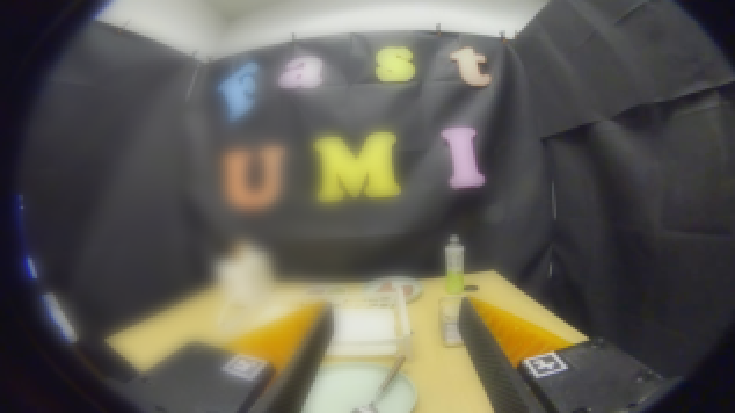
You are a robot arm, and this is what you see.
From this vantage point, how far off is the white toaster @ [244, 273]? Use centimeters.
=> 68.6
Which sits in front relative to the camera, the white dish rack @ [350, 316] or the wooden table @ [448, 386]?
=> wooden table
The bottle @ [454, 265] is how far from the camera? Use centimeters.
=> 71.6
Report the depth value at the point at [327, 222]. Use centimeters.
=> 104.5
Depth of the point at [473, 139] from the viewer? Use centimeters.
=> 100.2
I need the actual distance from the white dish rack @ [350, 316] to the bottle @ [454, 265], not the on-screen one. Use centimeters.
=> 35.1
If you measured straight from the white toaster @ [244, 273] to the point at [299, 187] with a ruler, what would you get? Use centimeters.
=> 49.4
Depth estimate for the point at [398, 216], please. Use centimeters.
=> 102.8
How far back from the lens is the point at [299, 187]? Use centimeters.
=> 104.7
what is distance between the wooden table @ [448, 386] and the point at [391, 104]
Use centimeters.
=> 113.1
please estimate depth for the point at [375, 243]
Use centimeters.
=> 103.5
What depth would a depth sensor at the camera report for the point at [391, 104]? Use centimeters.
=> 103.2
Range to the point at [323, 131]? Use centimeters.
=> 104.0
